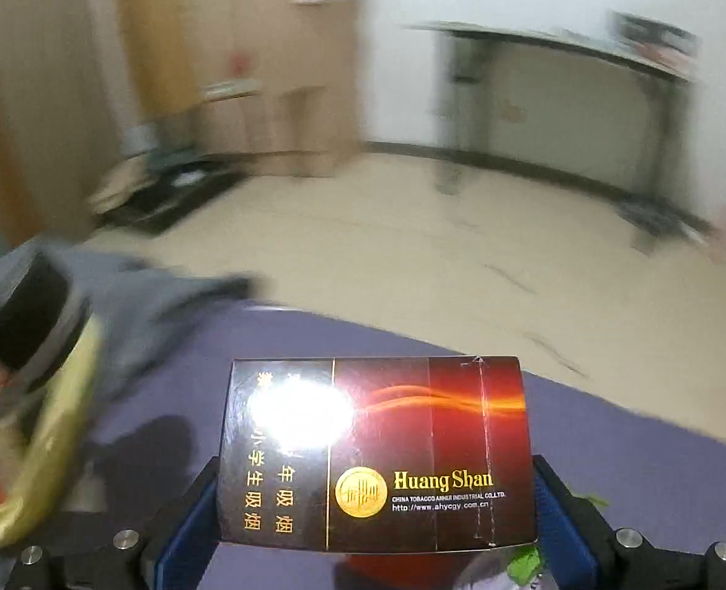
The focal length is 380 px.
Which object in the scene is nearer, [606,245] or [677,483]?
[677,483]

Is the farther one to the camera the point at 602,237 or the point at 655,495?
the point at 602,237

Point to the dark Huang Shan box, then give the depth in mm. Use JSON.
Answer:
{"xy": [378, 452], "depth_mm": 93}

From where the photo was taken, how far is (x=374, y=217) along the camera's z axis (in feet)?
4.882

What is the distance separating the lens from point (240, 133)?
69.30 inches

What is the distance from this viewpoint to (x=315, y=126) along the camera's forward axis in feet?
5.286

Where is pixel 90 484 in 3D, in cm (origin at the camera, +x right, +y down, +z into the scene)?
(-26.0, 16.4, 25.7)

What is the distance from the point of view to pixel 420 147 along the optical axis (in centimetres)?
188.5

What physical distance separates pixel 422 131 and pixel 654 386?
157.4 centimetres

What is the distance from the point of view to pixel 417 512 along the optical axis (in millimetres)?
83

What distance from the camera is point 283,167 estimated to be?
5.961 ft

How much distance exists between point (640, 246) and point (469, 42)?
1.117m

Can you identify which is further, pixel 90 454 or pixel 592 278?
pixel 592 278

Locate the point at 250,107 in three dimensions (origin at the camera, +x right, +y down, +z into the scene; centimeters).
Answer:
(-54.1, -92.2, 163.6)

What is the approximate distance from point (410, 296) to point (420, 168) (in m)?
0.978

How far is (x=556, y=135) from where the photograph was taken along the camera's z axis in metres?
1.494

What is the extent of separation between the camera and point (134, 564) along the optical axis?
0.185 ft

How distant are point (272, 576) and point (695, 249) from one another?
1879 mm
